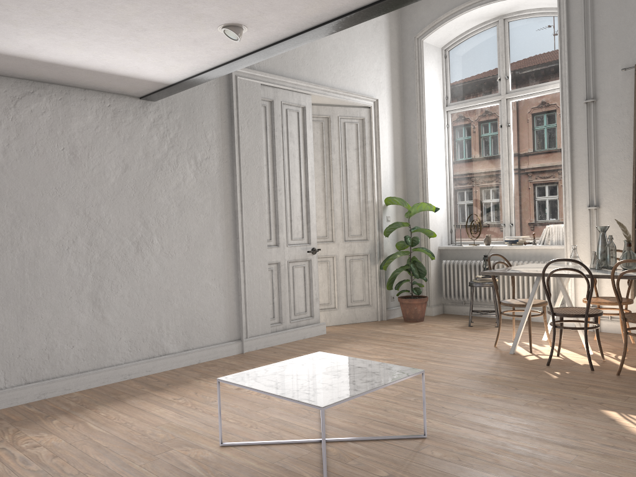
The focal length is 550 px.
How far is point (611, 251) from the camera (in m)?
4.870
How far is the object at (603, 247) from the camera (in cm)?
506.0
